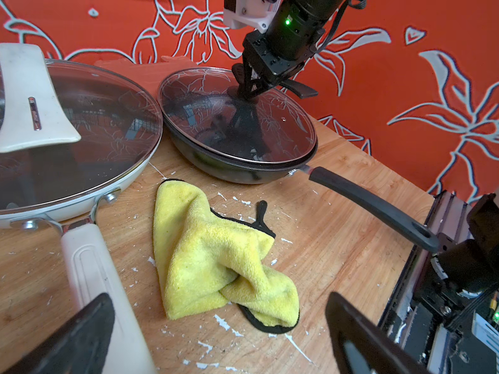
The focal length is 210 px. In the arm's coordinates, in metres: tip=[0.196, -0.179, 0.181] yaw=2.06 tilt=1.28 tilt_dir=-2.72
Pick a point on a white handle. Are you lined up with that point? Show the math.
White handle: at (93, 277)
Spot straight below the gripper: (183, 365)
Error right in the picture ≈ -0.076 m
Error up in the picture ≈ 0.031 m
Picture right, in the arm's axes = (cos(yaw), sin(yaw)) = (cos(2.06), sin(2.06)) = (-0.470, 0.883)
Picture up, in the arm's axes = (-sin(yaw), cos(yaw)) = (-0.883, -0.470)
Move = error right × picture right + error up × picture up = -0.076 × (-0.470, 0.883) + 0.031 × (-0.883, -0.470) = (0.008, -0.082) m
Goal = tip + move = (0.196, -0.179) + (0.008, -0.082) = (0.204, -0.261) m
Length of the move = √(0.008² + (-0.082)²) = 0.082 m
Lined up (within 0.02 m)? 0.082 ≥ 0.02, so no
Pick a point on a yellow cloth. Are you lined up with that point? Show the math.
Yellow cloth: at (209, 251)
Spot straight below the gripper: (183, 365)
Error right in the picture ≈ 0.011 m
Error up in the picture ≈ 0.077 m
Picture right, in the arm's axes = (cos(yaw), sin(yaw)) = (cos(2.06), sin(2.06)) = (-0.470, 0.883)
Picture up, in the arm's axes = (-sin(yaw), cos(yaw)) = (-0.883, -0.470)
Move = error right × picture right + error up × picture up = 0.011 × (-0.470, 0.883) + 0.077 × (-0.883, -0.470) = (-0.073, -0.026) m
Goal = tip + move = (0.196, -0.179) + (-0.073, -0.026) = (0.123, -0.205) m
Length of the move = √((-0.073)² + (-0.026)²) = 0.077 m
Lined up (within 0.02 m)? 0.077 ≥ 0.02, so no
